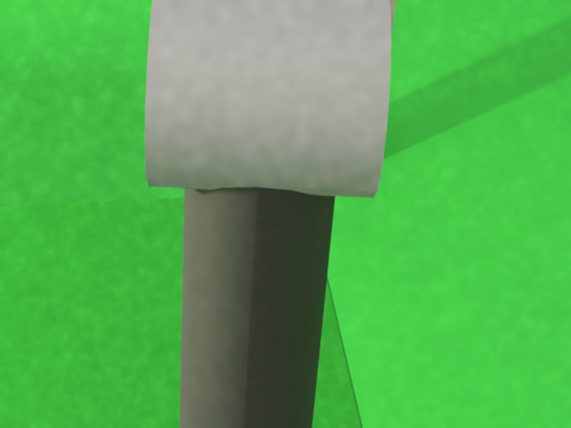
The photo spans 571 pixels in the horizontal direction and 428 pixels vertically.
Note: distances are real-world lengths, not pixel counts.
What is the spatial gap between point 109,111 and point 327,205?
1856 mm

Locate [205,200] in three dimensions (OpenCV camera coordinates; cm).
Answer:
(-3.9, -0.6, 73.0)

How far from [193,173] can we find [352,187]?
7.4cm

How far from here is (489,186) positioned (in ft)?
8.12

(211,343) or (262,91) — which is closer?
(262,91)

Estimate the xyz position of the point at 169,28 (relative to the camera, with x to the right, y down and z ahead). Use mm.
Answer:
(-52, -83, 674)

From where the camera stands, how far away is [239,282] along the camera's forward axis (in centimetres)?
74.9

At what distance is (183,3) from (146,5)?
7.051 ft

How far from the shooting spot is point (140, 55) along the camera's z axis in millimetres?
2684

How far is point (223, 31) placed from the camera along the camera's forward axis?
0.68 metres

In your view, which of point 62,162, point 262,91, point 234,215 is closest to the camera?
point 262,91

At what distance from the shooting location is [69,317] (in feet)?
4.23

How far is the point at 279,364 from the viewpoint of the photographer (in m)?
0.79

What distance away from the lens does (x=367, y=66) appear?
2.203 ft

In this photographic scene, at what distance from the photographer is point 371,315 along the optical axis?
2.24 meters

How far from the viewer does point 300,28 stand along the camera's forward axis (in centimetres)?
67.7

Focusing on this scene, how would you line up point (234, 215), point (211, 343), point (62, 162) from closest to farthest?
point (234, 215) < point (211, 343) < point (62, 162)

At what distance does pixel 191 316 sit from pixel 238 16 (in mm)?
180

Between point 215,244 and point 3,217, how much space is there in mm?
675

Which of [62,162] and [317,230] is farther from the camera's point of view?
[62,162]

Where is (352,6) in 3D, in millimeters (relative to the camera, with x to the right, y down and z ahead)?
(30, -94, 688)

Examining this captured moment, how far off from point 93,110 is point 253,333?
72.27 inches

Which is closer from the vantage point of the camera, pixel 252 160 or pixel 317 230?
pixel 252 160
